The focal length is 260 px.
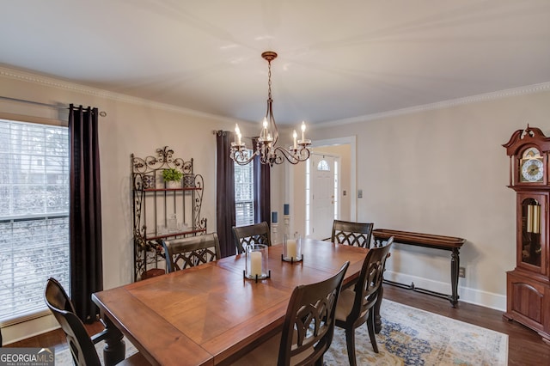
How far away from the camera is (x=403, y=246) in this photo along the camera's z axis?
3744 millimetres

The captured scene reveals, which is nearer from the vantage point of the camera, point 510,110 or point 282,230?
point 510,110

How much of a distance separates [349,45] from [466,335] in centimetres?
282

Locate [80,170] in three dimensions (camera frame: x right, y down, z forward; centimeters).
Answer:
(-194, -12, 262)

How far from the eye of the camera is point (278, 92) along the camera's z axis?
116 inches

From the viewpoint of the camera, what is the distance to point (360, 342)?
241 centimetres

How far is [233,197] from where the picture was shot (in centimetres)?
403

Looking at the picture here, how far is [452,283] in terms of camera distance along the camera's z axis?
311 centimetres

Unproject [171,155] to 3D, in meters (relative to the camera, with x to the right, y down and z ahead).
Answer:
(-1.37, -0.37, 3.49)

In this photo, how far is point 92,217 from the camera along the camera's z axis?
8.80 ft

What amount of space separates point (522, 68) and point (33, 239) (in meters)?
4.79

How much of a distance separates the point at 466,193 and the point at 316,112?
2.18 metres

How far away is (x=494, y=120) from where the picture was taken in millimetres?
3053

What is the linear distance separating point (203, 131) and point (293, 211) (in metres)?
2.29

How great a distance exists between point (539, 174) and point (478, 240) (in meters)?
0.99

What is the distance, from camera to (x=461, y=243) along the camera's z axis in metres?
3.05

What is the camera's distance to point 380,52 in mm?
2076

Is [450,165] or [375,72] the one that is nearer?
[375,72]

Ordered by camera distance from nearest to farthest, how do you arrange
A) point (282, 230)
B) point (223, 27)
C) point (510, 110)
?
point (223, 27) < point (510, 110) < point (282, 230)

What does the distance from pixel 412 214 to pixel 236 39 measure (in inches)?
125

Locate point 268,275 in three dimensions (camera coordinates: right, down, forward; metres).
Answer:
(-0.05, 0.66, 1.88)

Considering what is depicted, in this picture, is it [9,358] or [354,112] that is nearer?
[9,358]

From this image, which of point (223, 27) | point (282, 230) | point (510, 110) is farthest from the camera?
point (282, 230)
